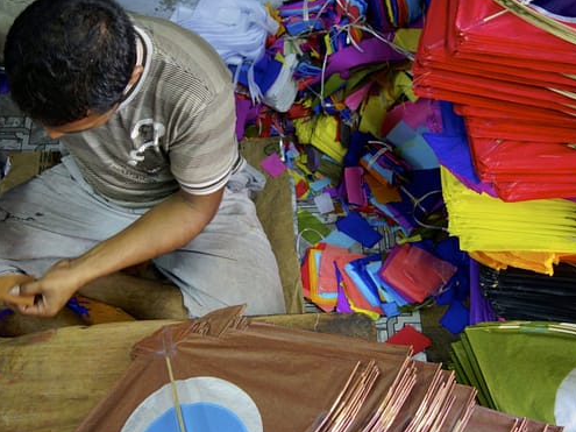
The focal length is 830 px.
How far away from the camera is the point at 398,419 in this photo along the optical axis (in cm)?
163

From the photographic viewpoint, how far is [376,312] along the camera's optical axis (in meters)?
2.99

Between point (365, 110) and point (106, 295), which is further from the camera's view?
point (365, 110)

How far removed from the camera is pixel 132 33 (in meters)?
1.88

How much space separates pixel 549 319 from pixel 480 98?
82 cm

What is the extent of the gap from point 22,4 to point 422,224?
158 centimetres

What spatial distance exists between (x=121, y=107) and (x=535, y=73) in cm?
105

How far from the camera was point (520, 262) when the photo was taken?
2.50m

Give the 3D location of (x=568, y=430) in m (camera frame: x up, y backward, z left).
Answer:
(-0.53, -2.09, -0.70)

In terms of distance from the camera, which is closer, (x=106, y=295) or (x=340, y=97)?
(x=106, y=295)

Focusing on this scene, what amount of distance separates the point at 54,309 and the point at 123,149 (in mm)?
468

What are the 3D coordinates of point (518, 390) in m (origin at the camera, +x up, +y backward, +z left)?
(-0.46, -2.20, -0.60)

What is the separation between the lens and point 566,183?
2277 millimetres

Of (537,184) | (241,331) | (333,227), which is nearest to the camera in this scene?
(241,331)

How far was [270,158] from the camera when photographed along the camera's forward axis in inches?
128

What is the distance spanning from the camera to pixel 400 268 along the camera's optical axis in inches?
119

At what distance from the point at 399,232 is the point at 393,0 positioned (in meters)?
0.88

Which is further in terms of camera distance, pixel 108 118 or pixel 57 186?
pixel 57 186

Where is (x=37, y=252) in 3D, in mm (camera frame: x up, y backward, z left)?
(-110, -2499, 759)

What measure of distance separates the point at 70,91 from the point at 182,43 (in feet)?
1.46

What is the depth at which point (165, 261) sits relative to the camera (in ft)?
8.42

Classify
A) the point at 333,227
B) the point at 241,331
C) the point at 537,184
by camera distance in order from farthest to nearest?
1. the point at 333,227
2. the point at 537,184
3. the point at 241,331

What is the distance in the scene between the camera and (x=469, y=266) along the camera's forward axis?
116 inches
